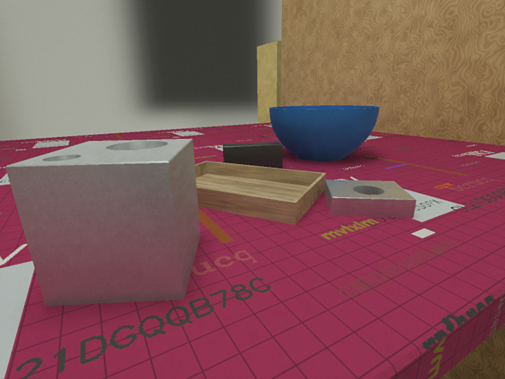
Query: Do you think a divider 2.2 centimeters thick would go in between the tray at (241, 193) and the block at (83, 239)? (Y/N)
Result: Y.
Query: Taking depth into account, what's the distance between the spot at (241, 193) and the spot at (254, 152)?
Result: Roughly 15.3 centimeters.
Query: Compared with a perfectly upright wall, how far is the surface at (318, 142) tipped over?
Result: Roughly 33 deg.
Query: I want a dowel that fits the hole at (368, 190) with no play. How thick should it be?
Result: Roughly 2.6 centimeters.
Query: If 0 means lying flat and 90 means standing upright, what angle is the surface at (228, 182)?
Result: Roughly 0 deg.
